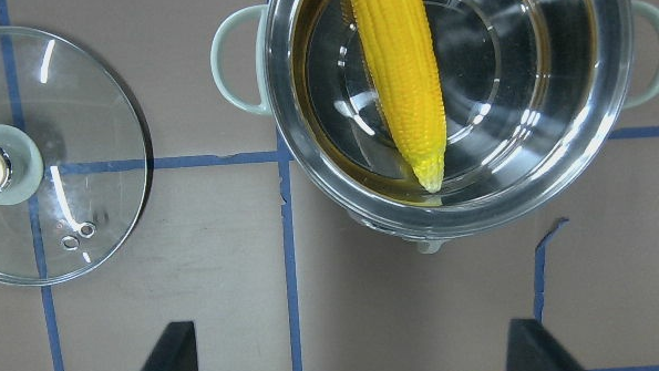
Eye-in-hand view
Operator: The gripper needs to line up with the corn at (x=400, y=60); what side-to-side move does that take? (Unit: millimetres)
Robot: 45 mm right
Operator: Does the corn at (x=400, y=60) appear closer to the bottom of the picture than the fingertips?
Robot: no
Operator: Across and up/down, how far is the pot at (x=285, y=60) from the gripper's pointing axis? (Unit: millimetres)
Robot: 35 mm left / 96 mm up
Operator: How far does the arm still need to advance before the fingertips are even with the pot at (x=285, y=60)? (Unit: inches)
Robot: 8.0 in
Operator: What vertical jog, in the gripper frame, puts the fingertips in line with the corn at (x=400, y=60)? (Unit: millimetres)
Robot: 98 mm up
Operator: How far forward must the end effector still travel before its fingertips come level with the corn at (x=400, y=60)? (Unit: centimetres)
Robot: 23.5 cm
